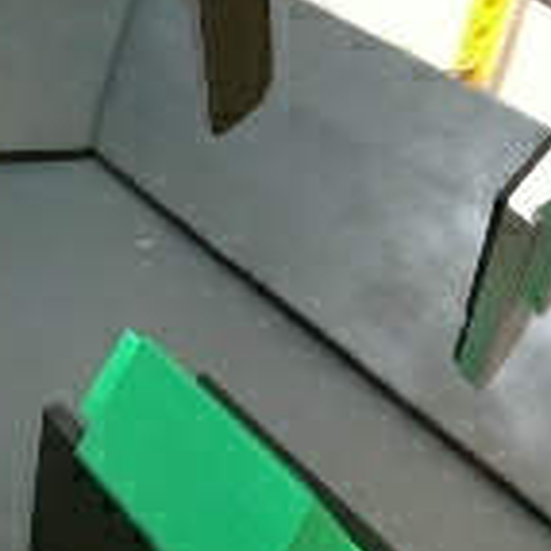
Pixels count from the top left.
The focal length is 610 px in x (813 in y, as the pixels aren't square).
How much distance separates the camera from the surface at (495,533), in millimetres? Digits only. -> 321
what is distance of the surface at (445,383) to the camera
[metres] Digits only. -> 0.383
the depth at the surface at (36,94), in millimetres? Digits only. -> 504
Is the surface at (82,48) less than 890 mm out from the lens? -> yep
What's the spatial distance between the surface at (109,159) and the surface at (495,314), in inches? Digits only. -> 18.3
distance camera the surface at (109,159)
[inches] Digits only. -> 20.9
